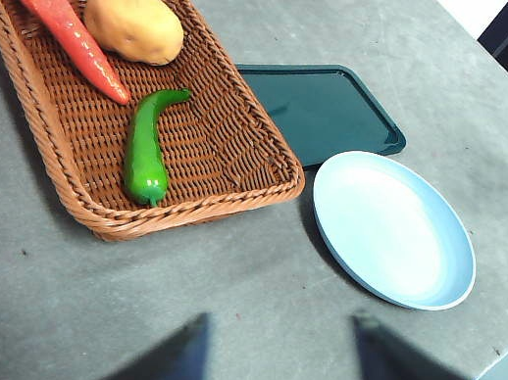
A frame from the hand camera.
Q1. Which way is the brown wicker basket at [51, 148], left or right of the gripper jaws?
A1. Should be left.

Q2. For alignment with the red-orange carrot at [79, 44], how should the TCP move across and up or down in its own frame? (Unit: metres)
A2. The sideways and vertical offset from the gripper's axis to the red-orange carrot at [79, 44] is 0.171 m left and 0.091 m up.

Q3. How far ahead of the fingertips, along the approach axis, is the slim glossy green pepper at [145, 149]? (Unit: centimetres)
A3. Still 23.5 cm.

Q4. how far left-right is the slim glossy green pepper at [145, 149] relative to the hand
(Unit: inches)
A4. Roughly 4.2 in left for the slim glossy green pepper at [145, 149].

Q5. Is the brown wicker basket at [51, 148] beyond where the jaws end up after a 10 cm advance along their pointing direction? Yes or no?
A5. yes

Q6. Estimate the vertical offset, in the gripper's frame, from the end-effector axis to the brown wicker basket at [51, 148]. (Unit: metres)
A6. For the arm to point straight at the brown wicker basket at [51, 148], its up/down shift in the tool frame is 0.023 m up.

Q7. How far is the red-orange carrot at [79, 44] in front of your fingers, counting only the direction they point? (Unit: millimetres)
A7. It's 294 mm.

